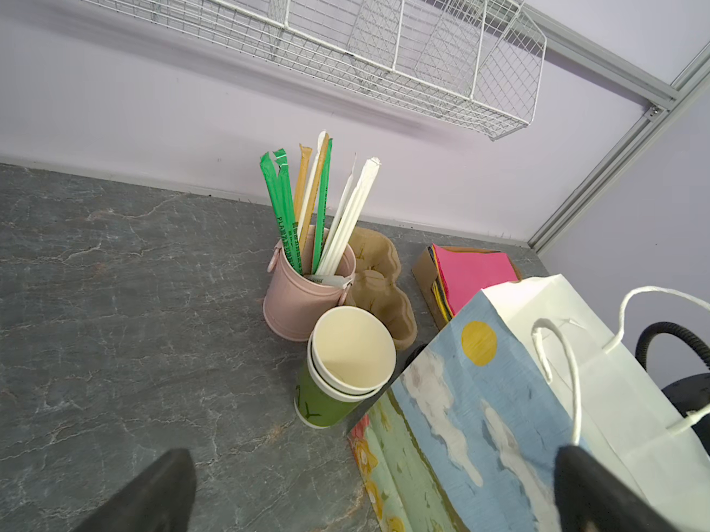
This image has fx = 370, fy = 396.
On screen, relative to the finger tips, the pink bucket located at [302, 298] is higher.
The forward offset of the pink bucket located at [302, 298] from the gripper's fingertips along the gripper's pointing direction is 312 millimeters.
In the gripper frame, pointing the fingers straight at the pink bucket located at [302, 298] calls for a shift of 72 millimeters to the left and 142 millimeters down.
